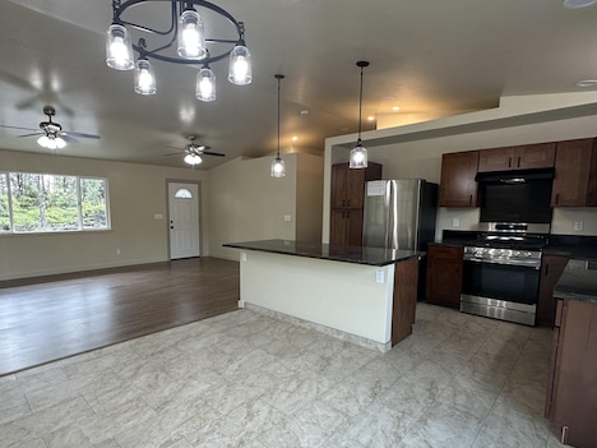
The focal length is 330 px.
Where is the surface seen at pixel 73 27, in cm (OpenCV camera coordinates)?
(-191, -165, 272)

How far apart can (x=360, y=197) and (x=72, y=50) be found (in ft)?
13.3

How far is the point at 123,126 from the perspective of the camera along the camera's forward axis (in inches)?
207

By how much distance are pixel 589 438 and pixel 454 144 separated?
13.3 feet

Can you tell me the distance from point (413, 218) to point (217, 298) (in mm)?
3033

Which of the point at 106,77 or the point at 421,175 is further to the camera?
the point at 421,175

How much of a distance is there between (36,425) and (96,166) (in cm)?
618

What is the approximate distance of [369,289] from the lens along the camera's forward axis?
3.28 m

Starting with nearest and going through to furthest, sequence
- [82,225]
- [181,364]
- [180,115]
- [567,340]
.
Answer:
[567,340]
[181,364]
[180,115]
[82,225]

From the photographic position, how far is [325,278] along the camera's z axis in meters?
3.59

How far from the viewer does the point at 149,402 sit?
2.13 m

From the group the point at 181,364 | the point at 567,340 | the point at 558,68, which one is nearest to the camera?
the point at 567,340

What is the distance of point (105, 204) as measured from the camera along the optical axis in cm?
701

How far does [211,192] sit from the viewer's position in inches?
346

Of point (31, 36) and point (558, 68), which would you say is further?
point (558, 68)

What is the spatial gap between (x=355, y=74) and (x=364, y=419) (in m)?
3.28

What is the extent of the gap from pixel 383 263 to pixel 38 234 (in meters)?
6.55

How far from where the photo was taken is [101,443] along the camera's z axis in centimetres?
171

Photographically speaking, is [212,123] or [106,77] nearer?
[106,77]

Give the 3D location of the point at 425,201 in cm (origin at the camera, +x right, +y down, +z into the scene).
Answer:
(173, -29, 494)

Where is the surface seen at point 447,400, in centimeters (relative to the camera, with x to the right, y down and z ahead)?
(104, 126, 243)

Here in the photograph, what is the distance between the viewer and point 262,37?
9.63 feet

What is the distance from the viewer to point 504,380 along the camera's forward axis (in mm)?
2762
